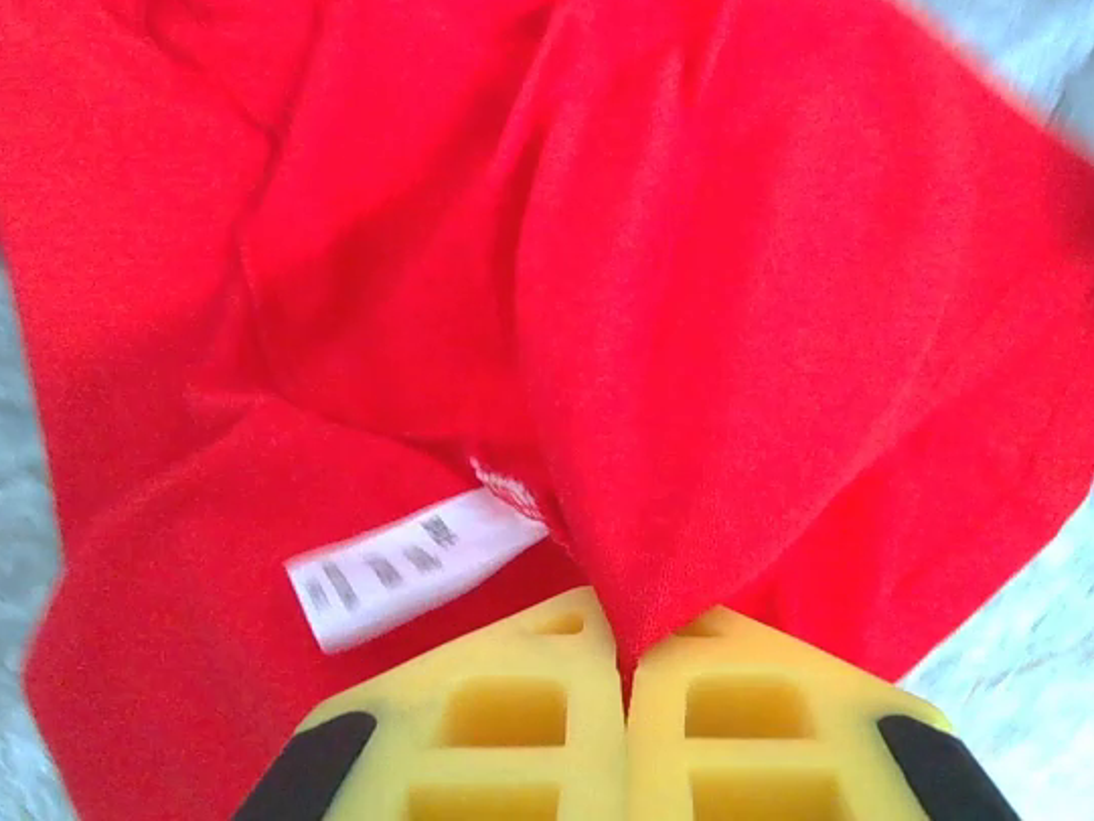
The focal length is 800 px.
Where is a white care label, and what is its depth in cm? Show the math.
Position in the image: (363, 586)
Endpoints: (305, 610), (523, 516)
Size in pixels = sqrt((523 - 305)^2 + (610 - 516)^2) = 237 px
Actual size: about 5.6 cm
Distance from the camera = focal length * actual size / size in pixels = 800 * 5.6 / 237 = 18.9 cm
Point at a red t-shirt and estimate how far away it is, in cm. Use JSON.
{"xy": [389, 171], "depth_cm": 24.1}
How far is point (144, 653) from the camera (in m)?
0.187
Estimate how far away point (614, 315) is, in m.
0.215
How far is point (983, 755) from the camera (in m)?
0.235
